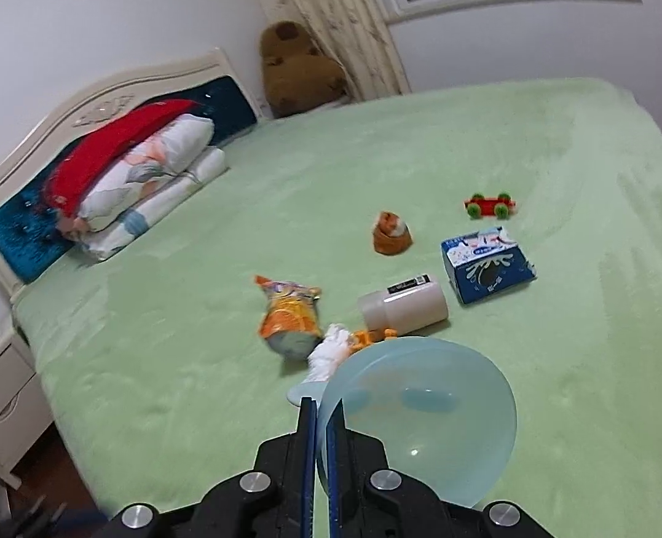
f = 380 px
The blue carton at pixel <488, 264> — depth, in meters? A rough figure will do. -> Somewhere near 0.34 m.
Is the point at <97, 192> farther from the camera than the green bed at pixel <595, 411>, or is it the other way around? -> The point at <97, 192> is farther.
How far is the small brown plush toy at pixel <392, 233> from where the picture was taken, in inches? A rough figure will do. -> Approximately 19 in.
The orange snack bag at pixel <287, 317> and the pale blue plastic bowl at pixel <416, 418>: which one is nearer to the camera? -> Going with the pale blue plastic bowl.
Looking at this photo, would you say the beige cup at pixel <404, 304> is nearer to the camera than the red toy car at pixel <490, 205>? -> yes
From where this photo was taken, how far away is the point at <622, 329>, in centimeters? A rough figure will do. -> I'd estimate 25 cm.
